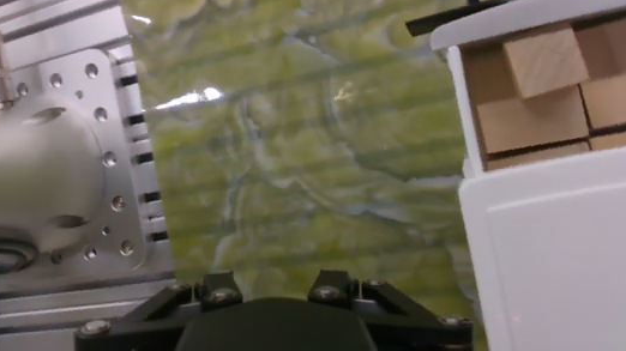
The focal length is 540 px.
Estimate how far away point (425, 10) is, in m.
0.447
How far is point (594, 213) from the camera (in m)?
0.238
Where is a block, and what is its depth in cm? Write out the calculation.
Location: (543, 55)
Edge pixels: (536, 30), (555, 89)
Size in pixels = √((555 − 536)² + (89 − 30)²) = 62 px
Physical size ≈ 2.9 cm
Depth = focal length × physical size ÷ size in pixels = 540 × 2.9 ÷ 62 = 25.3 cm
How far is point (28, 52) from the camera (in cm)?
58.3
